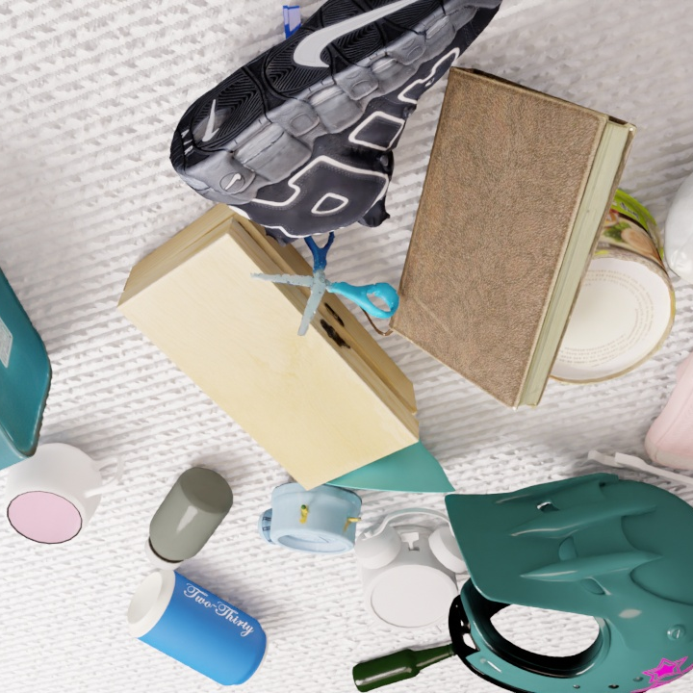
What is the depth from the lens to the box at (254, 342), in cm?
74.0
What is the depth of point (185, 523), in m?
0.84
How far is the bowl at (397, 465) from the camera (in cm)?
81.3
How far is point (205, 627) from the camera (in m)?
0.92
